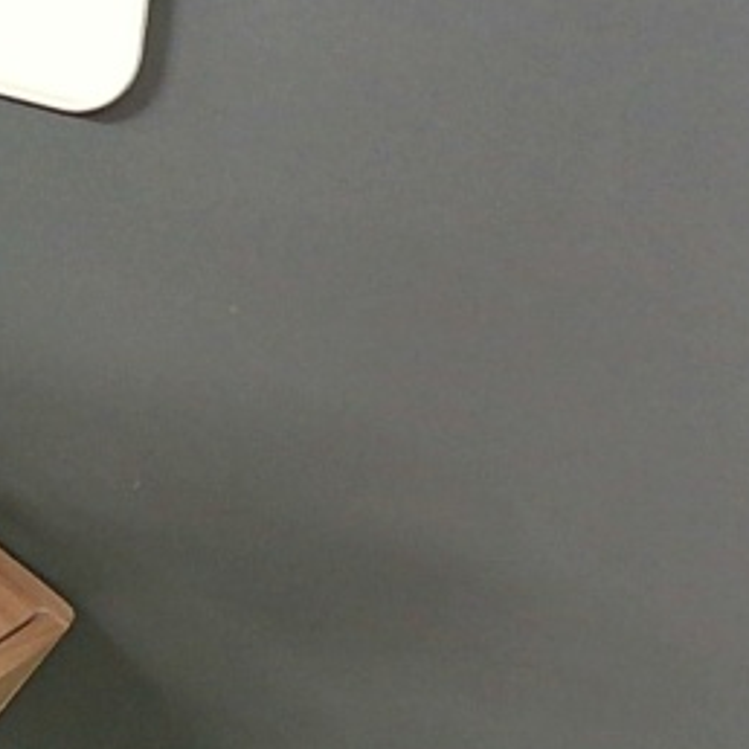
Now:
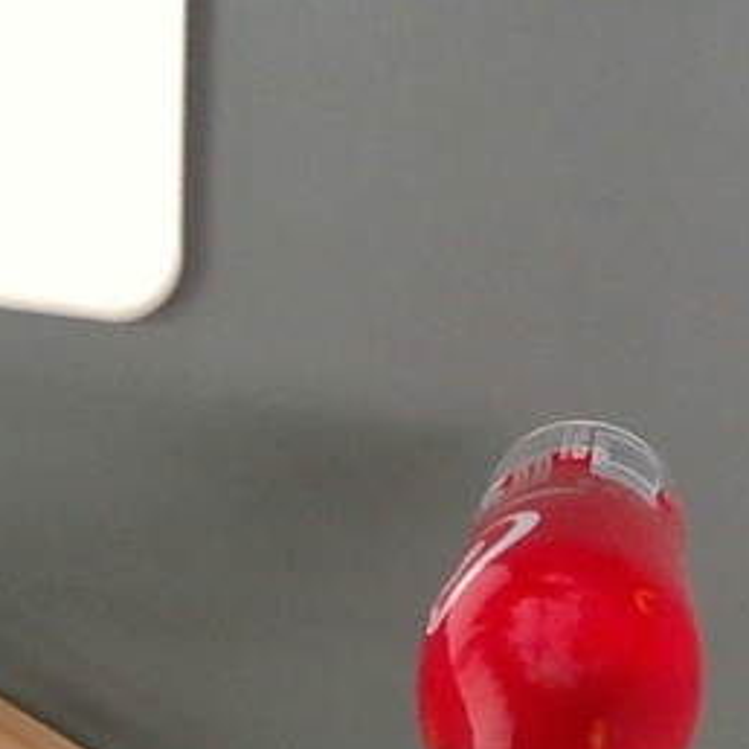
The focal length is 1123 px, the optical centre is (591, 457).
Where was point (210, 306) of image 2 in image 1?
[161, 118]
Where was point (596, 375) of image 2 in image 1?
[521, 225]
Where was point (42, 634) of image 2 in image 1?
out of view
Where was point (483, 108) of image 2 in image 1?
out of view
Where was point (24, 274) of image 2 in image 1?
out of view
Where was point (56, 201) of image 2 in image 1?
out of view
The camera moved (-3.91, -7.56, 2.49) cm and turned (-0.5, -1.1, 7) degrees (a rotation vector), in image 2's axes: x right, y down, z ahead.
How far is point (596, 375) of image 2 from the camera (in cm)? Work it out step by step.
Same point in image 1: (521, 225)
Lens distortion: small
Corrected for the turn = (521, 225) rotated by (0.5, 1.1, -7) degrees = (514, 224)
Shift in y = 224 - 375 = -151 px
Pixels from centre = 224 - 457 = -233 px
Depth = (focal length × move down - pixels from centre × move ahead) / shift = (1123 × (-7.56) - (-233) × 2.49) / (-151) = (-8489.88 - (-580.17)) / (-151) = -7909.71 / (-151) = 52.4 cm
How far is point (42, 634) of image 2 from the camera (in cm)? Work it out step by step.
Same point in image 1: out of view, so can't triangulate
Depth ≈ 56.6 cm
